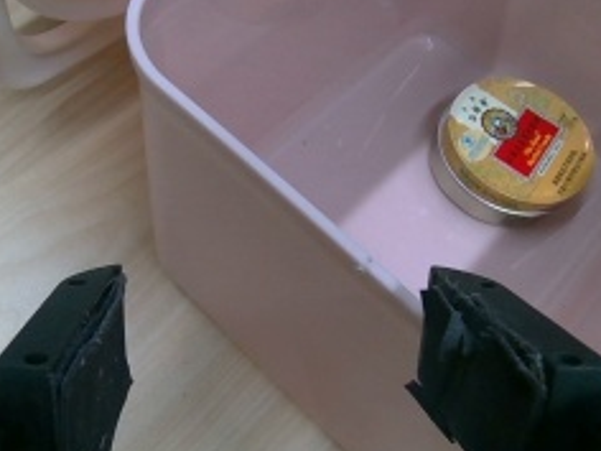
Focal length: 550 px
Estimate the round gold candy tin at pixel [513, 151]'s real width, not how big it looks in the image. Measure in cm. 6.8 centimeters
